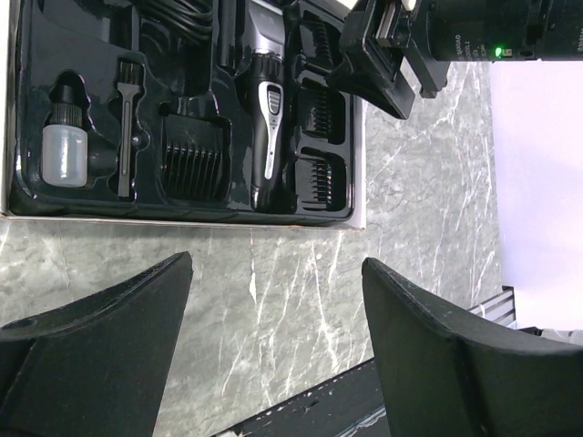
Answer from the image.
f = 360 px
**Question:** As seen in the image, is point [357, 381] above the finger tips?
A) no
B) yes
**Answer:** A) no

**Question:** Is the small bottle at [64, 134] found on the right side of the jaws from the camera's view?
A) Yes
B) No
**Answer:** B) No

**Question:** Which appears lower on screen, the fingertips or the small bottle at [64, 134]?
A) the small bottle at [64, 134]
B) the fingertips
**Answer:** B) the fingertips

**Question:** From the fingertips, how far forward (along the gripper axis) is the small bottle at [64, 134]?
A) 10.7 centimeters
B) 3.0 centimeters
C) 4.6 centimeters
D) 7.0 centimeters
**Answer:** D) 7.0 centimeters

